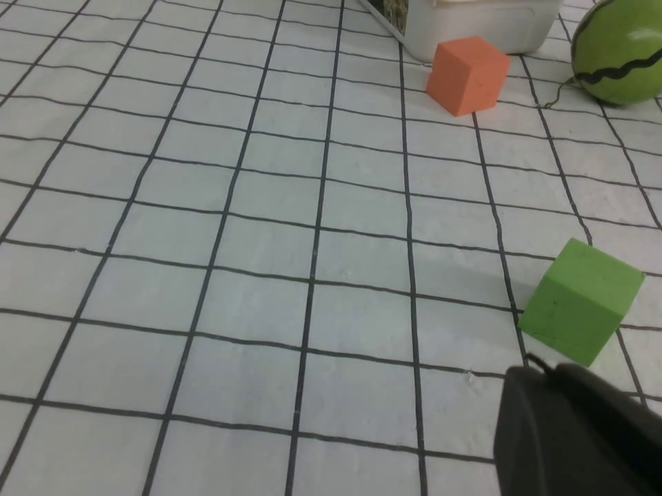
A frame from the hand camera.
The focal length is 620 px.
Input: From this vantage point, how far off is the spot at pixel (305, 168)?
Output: 348 millimetres or so.
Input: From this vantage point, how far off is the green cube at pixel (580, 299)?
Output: 257 millimetres or so.
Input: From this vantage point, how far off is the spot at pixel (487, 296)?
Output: 295 millimetres or so.
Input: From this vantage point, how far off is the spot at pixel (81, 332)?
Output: 244 millimetres or so.
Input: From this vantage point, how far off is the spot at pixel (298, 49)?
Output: 452 millimetres or so.
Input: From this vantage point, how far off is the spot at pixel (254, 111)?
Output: 384 millimetres or so.
